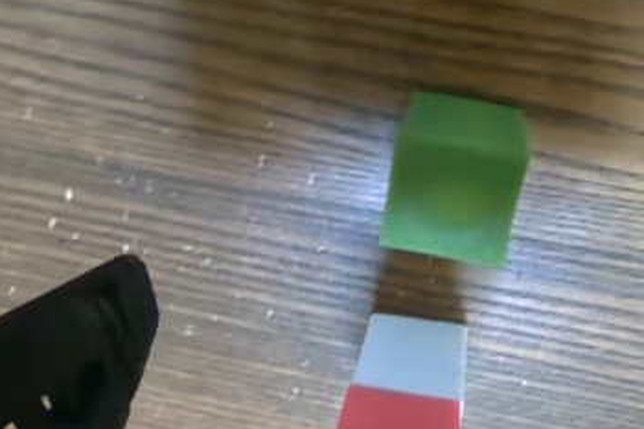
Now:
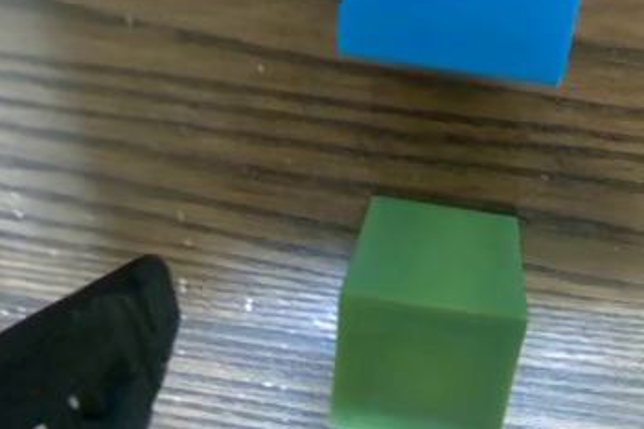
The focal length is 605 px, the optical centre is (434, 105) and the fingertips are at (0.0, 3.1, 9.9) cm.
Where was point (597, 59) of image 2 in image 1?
out of view
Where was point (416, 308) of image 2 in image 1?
[451, 148]
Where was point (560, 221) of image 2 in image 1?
[556, 114]
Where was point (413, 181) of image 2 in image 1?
[445, 78]
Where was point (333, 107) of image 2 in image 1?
[388, 17]
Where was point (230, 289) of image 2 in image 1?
[298, 165]
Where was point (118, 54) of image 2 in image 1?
out of view
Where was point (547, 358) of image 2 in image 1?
[542, 231]
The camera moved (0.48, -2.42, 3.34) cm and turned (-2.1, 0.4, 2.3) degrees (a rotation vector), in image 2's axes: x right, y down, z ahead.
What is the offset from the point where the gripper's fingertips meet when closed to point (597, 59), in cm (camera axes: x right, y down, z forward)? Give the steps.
Same point in image 1: out of view, so can't triangulate
Depth by eye ≈ 9.5 cm
Right of the camera = (x - centre x) * depth / focal length = (597 - 434) * 9.5 / 605 = 2.6 cm
Down from the camera = (y - centre y) * depth / focal length = (59 - 105) * 9.5 / 605 = -0.7 cm
Offset = (right, down, depth) - fingertips = (2.6, -0.7, 9.5) - (0.0, 3.1, 9.9) = (2.6, -3.8, -0.4) cm
Would closing now pinch that exact spot? no
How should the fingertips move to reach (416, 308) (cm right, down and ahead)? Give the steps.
Same point in image 1: (451, 148)
Lens distortion: small
Corrected for the turn = (451, 148) rotated by (2.1, -0.4, -2.3) degrees = (448, 125)
Disparity in y = 125 - 308 = -183 px
Pixels from centre = 125 - 105 = 20 px
Depth = (focal length * move down - pixels from centre * move ahead) / disparity = (605 * (-2.42) - 20 * 3.34) / (-183) = (-1464.1 - 66.8) / (-183) = -1530.9 / (-183) = 8.4 cm
Right of the camera = (x - centre x) * depth / focal length = (416 - 434) * 8.4 / 605 = -0.2 cm
Down from the camera = (y - centre y) * depth / focal length = (308 - 105) * 8.4 / 605 = 2.8 cm
Offset = (right, down, depth) - fingertips = (-0.2, 2.8, 8.4) - (0.0, 3.1, 9.9) = (-0.2, -0.3, -1.5) cm
Would closing now pinch that exact spot? yes
